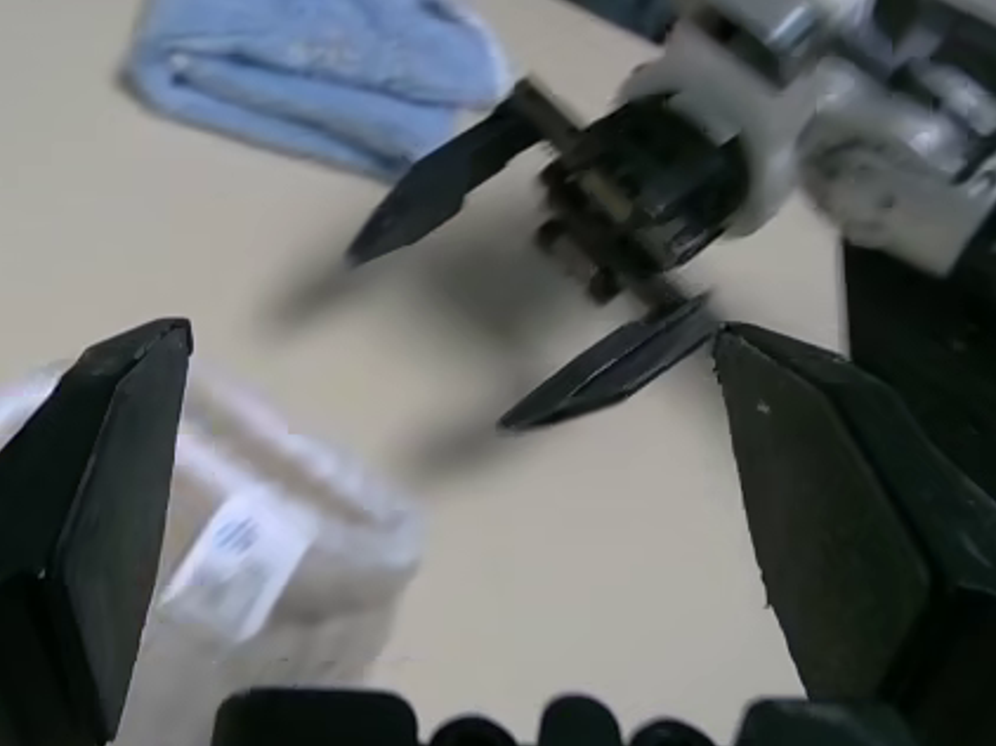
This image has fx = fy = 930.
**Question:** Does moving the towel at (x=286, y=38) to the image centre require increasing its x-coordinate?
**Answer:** yes

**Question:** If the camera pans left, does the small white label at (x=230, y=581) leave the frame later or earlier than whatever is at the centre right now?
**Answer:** later

